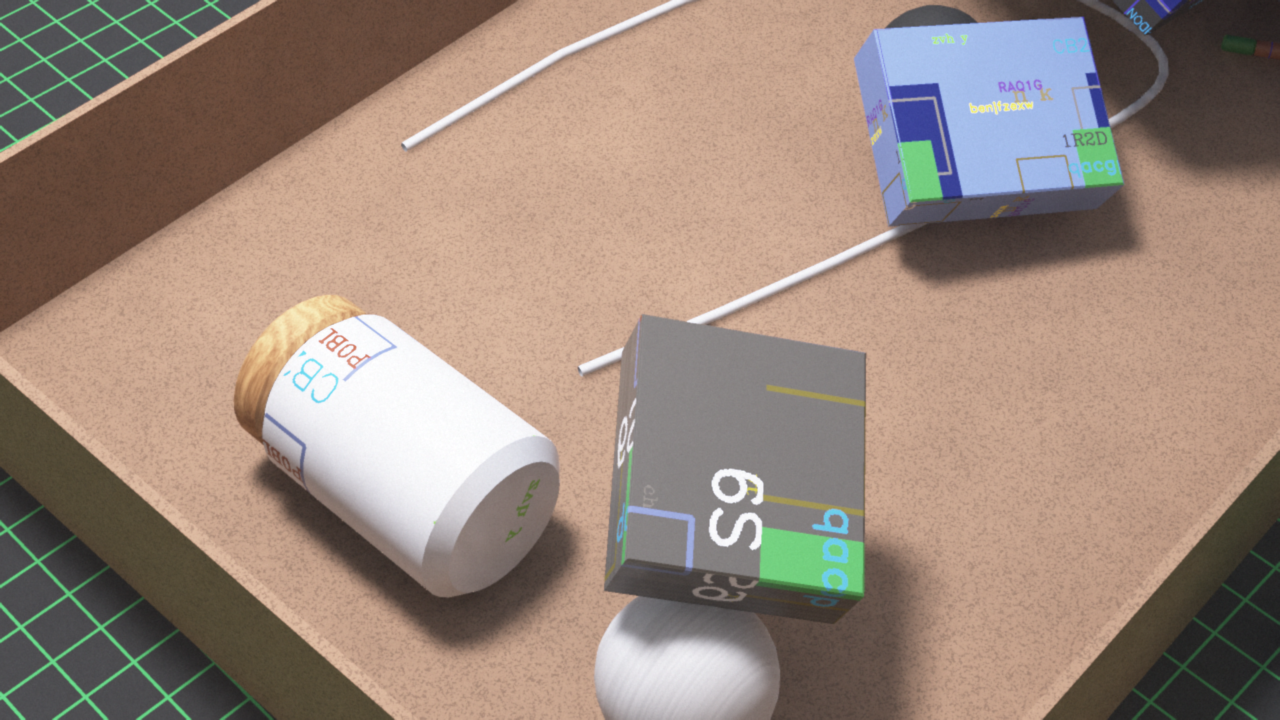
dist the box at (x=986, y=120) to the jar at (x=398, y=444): 264 mm
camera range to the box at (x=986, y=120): 702 mm
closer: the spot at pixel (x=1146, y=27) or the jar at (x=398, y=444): the jar at (x=398, y=444)
